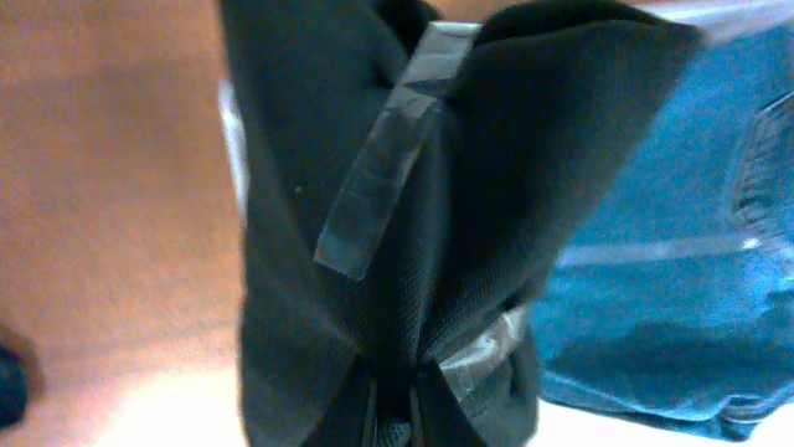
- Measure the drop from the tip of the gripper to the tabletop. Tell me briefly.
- The tips are 26.9 cm up.
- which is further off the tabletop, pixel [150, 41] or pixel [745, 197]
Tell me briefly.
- It's pixel [745, 197].
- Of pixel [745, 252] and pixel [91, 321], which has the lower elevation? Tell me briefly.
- It's pixel [91, 321].
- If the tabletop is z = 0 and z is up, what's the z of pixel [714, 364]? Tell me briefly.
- Its height is 12.8 cm.
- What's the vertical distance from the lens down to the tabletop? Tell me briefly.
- The camera is at 36.1 cm.
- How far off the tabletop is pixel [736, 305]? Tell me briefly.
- It's 12.2 cm up.
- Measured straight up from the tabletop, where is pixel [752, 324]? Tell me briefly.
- It's 12.5 cm up.
